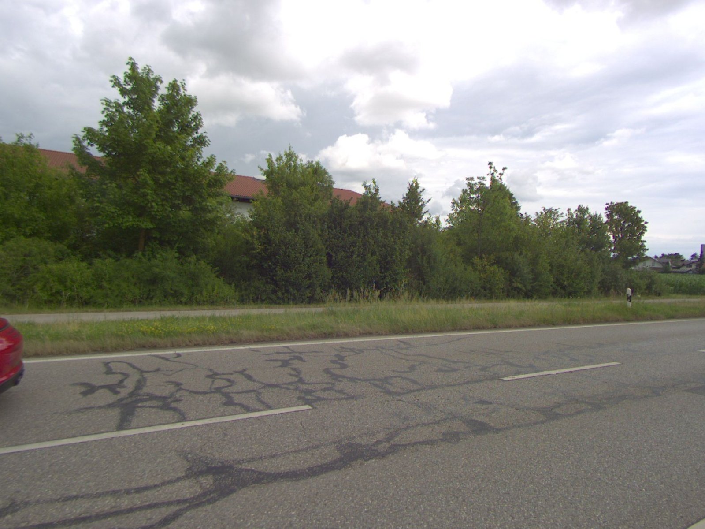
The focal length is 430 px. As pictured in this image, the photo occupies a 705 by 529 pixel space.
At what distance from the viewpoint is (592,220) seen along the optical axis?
3029 cm

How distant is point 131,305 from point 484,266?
1708 centimetres

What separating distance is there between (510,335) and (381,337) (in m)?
3.18

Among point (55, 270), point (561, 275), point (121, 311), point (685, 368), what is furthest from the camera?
point (561, 275)

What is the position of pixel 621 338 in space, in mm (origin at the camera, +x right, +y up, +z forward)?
(6097, -1624, 10092)

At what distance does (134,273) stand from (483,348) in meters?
11.8

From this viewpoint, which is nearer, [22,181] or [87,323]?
[87,323]

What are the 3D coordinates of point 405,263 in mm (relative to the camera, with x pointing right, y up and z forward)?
(2573, 38, 21361)

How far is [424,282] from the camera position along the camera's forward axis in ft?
68.4

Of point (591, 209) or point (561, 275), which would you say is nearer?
point (561, 275)

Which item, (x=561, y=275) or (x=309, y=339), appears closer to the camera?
(x=309, y=339)

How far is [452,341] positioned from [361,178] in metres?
16.8

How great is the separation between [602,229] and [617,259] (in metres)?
2.60

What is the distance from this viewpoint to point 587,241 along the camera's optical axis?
98.8 ft

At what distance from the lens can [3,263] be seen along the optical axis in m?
12.2

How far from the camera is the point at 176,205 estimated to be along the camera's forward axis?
1645 cm

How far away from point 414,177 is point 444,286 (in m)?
6.45

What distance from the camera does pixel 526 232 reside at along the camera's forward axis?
25303 mm

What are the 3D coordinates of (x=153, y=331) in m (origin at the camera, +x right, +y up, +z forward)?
(-3.54, -1.15, 7.55)

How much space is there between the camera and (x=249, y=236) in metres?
16.4

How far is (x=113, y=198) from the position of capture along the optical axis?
1447cm

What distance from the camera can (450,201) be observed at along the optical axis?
83.7 ft

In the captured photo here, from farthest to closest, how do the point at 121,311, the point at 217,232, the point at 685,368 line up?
the point at 217,232 > the point at 121,311 > the point at 685,368
